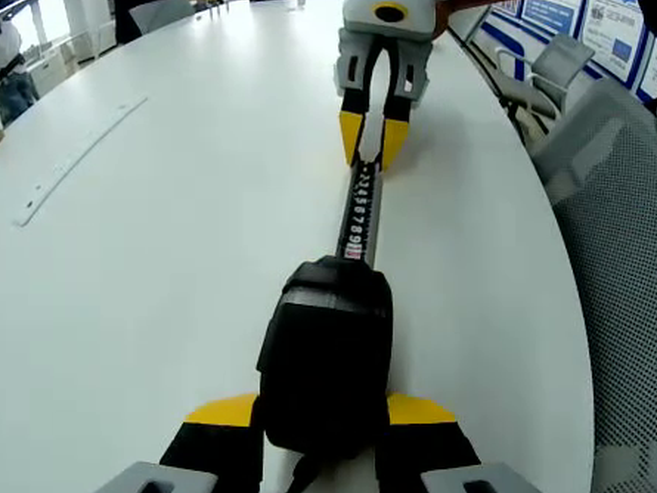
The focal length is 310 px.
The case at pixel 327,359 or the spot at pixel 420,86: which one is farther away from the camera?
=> The spot at pixel 420,86.
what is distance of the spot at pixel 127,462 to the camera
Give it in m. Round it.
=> ~0.12 m.
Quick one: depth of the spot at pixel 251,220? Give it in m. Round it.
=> ~0.24 m.
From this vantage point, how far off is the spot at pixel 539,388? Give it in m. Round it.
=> ~0.16 m.
